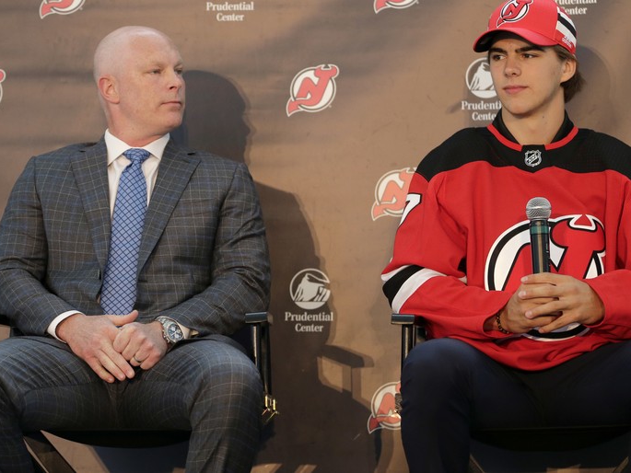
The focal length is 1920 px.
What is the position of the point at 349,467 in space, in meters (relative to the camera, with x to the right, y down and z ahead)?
(0.13, 0.86, 7.14)

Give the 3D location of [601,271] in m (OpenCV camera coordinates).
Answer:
(0.85, 0.10, 5.70)

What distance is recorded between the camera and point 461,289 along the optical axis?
18.0 feet

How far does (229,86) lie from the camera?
749cm

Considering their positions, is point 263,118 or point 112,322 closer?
point 112,322

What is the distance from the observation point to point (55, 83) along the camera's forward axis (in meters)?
7.60

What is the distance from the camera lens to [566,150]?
19.8 feet

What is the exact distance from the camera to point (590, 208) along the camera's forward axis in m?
5.87

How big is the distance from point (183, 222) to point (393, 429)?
1.34m

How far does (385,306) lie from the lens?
7.25m

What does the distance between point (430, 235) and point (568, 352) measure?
61cm

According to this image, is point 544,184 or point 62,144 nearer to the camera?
point 544,184

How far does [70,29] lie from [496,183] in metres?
2.37

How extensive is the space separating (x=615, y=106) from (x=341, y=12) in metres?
1.12

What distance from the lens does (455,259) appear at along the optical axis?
581 centimetres

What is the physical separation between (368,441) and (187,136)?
4.59 feet

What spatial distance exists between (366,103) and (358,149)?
0.18 meters

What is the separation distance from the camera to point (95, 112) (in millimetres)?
7563

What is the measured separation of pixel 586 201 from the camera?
5.87 meters

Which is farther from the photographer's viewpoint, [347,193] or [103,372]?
[347,193]

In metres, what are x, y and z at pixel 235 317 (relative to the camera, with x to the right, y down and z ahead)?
(-0.25, 0.26, 6.04)
